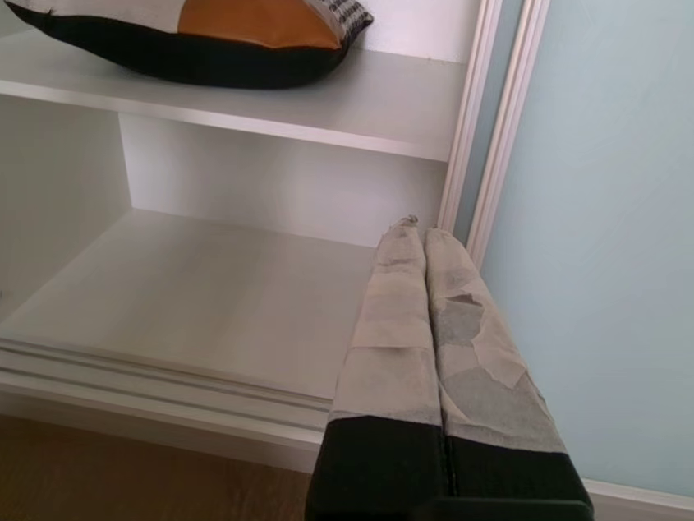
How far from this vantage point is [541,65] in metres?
0.479

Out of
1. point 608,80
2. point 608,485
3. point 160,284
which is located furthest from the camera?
point 160,284

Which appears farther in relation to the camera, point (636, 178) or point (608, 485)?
point (608, 485)

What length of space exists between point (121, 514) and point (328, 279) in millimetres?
526

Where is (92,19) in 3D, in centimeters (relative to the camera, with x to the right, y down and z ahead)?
(-30.7, -29.2, 66.0)

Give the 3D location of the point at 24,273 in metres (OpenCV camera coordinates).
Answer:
(-0.571, 0.023, 0.964)

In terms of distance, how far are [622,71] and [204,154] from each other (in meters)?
0.860

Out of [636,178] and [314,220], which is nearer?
[636,178]

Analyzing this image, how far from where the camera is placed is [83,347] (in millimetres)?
901

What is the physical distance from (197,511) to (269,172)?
2.156 feet

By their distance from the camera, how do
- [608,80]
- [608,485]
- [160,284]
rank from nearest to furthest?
[608,80]
[608,485]
[160,284]

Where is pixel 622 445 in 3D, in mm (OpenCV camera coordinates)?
(369, 248, 684)

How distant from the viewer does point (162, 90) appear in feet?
2.244

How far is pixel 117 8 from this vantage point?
2.148ft

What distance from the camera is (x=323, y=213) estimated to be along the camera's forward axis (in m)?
1.141

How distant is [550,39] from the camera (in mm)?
467

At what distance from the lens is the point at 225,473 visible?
0.786 meters

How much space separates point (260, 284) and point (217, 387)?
252mm

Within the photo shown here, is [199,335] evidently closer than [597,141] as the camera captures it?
No

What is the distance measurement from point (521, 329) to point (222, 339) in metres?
0.518

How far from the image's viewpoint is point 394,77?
809 mm

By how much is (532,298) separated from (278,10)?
0.448 m

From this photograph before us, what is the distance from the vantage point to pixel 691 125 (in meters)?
0.476
